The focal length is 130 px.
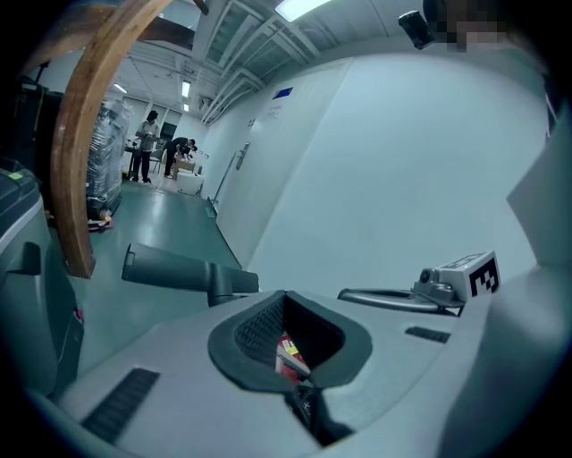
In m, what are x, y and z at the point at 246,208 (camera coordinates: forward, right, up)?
(1.259, -0.376, 0.167)

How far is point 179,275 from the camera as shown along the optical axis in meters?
0.152

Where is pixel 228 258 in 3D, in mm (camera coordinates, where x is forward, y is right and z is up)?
(1288, -579, -332)

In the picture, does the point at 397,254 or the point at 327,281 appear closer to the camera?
the point at 397,254

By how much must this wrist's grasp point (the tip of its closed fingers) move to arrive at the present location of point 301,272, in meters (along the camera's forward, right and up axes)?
(0.653, 0.086, -0.217)

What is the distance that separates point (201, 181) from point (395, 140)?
4.029 metres

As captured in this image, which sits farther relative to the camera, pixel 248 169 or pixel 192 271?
pixel 248 169

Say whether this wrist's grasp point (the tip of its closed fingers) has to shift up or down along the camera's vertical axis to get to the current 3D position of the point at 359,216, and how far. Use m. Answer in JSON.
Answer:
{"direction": "up", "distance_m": 0.097}

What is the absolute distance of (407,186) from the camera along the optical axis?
0.452 metres

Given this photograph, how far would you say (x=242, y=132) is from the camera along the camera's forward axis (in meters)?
1.761

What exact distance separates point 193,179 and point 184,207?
1708 millimetres

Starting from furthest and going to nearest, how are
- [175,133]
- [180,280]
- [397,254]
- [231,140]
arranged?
1. [175,133]
2. [231,140]
3. [397,254]
4. [180,280]

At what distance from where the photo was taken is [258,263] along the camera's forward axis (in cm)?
103.6

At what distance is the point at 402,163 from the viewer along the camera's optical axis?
1.519 ft

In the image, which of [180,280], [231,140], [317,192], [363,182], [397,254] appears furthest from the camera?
[231,140]

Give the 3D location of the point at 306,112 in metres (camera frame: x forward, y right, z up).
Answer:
(0.889, 0.165, 0.917)

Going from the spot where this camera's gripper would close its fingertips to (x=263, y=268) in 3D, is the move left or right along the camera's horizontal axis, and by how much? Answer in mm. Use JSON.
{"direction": "left", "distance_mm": 178}

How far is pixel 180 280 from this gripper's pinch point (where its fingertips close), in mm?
161

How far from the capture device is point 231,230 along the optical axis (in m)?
1.426

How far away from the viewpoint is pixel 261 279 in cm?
99.3

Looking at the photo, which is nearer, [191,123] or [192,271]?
[192,271]

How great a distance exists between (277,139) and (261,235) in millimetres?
858

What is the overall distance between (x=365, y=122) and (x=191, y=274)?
96.7cm

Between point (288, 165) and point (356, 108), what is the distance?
0.596 meters

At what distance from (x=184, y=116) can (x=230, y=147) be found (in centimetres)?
464.3

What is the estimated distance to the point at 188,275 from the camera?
16.1cm

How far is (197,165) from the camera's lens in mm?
3742
